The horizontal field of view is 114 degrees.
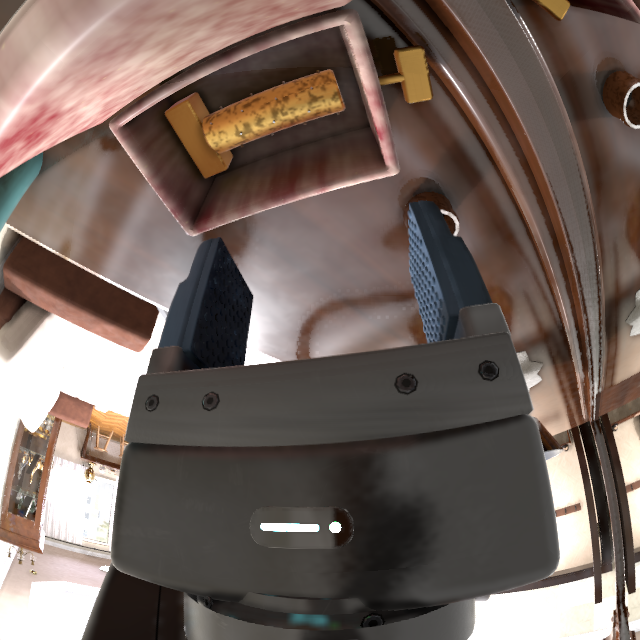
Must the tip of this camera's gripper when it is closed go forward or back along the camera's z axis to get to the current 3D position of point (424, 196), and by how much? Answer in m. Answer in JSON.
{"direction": "forward", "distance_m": 0.119}

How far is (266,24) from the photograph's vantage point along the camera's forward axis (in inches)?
3.31

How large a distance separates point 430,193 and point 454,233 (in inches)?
1.57

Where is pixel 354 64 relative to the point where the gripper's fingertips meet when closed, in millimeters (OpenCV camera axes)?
(19, -117, 12)

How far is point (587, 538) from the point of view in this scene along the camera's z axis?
231.1 cm

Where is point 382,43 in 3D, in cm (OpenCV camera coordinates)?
(4.1, -18.1, 15.3)

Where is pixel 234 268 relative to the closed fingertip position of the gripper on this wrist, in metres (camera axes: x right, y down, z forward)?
(-0.036, 0.006, 0.001)

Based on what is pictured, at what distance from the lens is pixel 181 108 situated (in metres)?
0.16

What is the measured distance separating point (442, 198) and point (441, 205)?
0.02 metres

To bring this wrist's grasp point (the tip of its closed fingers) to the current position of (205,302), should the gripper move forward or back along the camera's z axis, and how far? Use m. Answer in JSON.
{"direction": "back", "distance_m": 0.027}

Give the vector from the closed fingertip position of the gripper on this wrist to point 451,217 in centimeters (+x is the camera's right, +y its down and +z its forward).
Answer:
(10.7, -5.7, 11.1)

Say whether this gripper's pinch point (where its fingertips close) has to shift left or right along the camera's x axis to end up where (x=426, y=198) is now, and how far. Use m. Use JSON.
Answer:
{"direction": "right", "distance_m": 0.088}

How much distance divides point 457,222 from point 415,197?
0.136ft

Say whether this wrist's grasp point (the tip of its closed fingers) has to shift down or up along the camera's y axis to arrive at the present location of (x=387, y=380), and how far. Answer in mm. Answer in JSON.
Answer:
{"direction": "down", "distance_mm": 39}

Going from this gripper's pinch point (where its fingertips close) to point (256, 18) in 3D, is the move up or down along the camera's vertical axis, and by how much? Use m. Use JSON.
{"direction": "up", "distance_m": 0.072}

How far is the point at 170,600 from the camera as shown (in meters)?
0.08

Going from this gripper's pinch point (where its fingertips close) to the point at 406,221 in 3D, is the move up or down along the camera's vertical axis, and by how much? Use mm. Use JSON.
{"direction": "up", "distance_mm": 58}

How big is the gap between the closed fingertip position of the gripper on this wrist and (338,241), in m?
0.18

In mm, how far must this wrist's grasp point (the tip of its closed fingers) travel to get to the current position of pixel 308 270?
204

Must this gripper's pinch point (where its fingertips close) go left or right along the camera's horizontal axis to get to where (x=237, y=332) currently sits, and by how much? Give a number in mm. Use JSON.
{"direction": "left", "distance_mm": 33}
